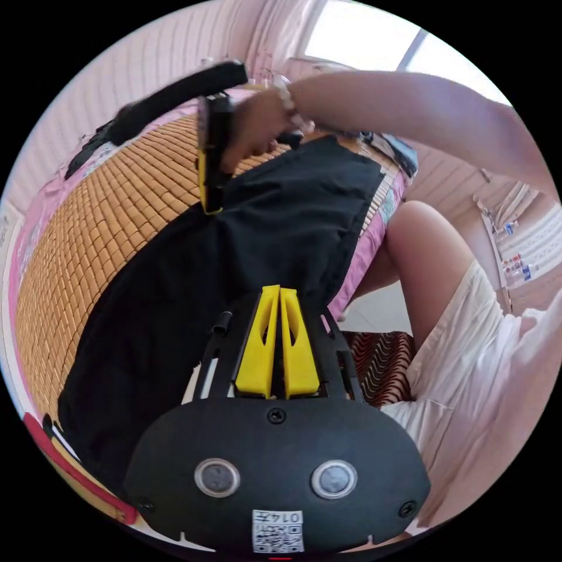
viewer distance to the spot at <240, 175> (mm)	347
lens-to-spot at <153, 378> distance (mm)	201
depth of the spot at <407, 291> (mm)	382
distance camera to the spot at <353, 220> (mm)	369
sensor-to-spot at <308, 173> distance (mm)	390
